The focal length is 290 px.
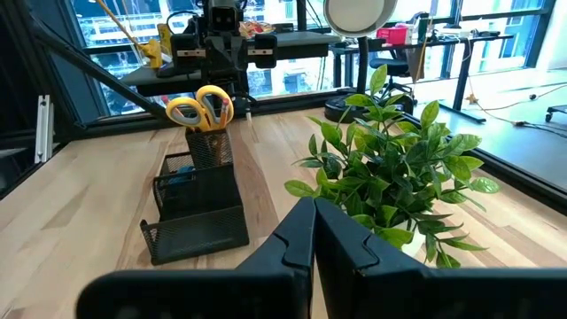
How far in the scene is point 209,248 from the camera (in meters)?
0.314

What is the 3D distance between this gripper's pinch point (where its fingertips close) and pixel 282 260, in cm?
5.0

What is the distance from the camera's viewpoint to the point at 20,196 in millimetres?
449

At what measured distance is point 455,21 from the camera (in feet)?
11.937

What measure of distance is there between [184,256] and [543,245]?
0.380 m

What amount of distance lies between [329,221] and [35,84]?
766mm

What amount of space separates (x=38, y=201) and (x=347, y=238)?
0.540m

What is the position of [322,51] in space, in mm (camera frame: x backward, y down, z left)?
(-1104, -419, -131)

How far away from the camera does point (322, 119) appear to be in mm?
682

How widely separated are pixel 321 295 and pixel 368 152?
13.7cm

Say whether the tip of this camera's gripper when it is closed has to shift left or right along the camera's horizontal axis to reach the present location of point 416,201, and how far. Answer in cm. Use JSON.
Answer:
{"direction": "right", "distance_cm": 9.3}

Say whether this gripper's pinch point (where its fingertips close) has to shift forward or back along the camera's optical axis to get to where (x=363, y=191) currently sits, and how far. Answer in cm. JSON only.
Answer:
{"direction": "forward", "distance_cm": 12.3}

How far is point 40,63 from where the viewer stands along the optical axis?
0.580 m

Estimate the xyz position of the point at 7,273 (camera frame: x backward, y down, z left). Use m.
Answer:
(-0.307, 0.122, 0.303)

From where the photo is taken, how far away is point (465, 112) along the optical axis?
3.153m

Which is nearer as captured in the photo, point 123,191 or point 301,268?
point 301,268

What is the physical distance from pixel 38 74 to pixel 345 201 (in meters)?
0.703

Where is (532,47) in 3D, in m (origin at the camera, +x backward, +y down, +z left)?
(-4.136, -1.650, -3.557)

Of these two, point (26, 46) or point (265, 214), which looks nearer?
point (265, 214)

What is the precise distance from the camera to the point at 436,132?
0.241 meters

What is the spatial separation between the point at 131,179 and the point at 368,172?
410 mm

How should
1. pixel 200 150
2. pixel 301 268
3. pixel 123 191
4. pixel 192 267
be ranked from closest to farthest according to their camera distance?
pixel 301 268 → pixel 192 267 → pixel 200 150 → pixel 123 191

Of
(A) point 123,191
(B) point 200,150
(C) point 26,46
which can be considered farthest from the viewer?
(C) point 26,46

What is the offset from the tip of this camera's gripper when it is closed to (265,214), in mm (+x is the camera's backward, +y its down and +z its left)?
(-263, 52, 40)

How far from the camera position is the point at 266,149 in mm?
550

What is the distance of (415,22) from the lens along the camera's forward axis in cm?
271.3

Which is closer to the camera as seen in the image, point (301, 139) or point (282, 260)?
point (282, 260)
